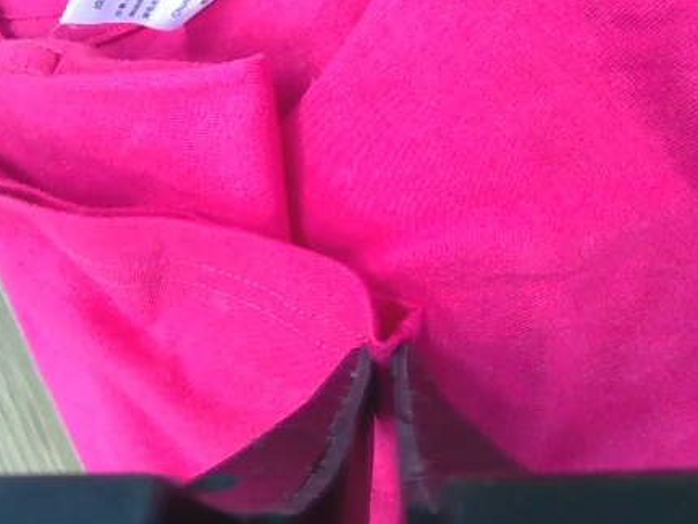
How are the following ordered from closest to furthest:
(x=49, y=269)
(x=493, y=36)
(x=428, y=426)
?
1. (x=428, y=426)
2. (x=493, y=36)
3. (x=49, y=269)

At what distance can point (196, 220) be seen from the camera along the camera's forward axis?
5.92 inches

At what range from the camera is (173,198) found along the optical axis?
15.4 cm

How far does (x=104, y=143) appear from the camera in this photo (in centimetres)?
15.3

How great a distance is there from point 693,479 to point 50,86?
0.517 feet

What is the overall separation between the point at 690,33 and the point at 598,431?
0.08 m

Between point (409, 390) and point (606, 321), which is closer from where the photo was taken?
point (409, 390)

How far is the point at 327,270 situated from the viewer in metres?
0.14

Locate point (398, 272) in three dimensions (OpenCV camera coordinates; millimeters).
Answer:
(11, 2, 144)

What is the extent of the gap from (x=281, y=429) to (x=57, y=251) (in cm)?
10.4

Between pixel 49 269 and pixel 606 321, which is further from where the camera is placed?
pixel 49 269

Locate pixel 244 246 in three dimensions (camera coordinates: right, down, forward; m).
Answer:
(-0.024, -0.003, 0.149)

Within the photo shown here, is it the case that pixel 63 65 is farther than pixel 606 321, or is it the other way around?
pixel 63 65

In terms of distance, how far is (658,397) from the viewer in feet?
0.42

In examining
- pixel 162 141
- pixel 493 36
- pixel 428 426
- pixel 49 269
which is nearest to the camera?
pixel 428 426

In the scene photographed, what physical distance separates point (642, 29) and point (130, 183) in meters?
0.12

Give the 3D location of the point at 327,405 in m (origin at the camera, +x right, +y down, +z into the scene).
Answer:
(-0.003, 0.023, 0.103)

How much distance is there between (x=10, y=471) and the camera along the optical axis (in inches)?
10.00

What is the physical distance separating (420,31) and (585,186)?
0.05 metres

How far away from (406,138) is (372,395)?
54 mm

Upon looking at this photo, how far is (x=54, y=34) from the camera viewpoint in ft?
0.58

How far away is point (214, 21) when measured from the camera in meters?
0.16

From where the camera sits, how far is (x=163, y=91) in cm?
14.5
